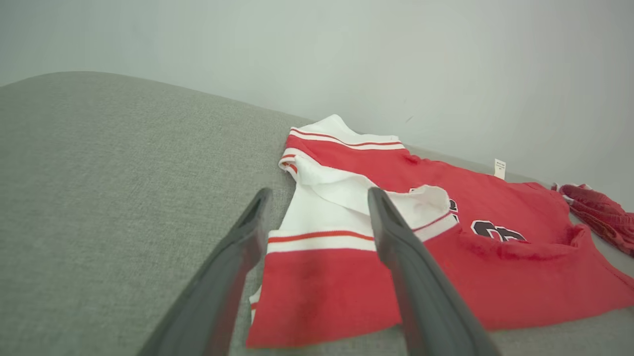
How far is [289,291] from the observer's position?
0.132 meters

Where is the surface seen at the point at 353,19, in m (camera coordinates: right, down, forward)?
(0.072, -0.276, 0.432)

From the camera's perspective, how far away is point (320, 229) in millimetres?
161

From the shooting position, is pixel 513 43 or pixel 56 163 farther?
pixel 513 43

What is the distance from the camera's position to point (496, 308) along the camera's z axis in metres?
0.174

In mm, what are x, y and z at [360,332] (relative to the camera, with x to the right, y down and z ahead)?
(26, 89, 132)

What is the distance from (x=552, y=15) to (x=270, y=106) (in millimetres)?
606

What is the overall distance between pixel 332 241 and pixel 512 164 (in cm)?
75.0

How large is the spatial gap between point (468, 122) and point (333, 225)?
572 millimetres

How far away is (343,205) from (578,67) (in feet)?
2.396

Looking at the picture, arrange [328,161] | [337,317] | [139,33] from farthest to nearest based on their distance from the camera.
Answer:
[139,33] > [328,161] > [337,317]

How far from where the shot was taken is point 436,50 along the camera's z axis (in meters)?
0.478

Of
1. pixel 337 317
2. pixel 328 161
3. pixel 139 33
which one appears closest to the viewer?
pixel 337 317

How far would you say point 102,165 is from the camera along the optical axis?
0.175 metres

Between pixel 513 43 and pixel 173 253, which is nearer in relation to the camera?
pixel 173 253

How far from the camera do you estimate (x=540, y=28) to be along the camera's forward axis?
1.535ft

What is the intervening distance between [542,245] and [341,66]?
0.414m

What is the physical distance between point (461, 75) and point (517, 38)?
5.07 inches

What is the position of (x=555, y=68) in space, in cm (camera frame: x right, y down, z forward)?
(55.0, -23.4, 51.6)

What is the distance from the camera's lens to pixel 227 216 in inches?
6.77

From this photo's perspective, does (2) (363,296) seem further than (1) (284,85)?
No

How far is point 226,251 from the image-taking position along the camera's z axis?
7.3 centimetres

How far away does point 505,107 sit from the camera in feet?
1.845
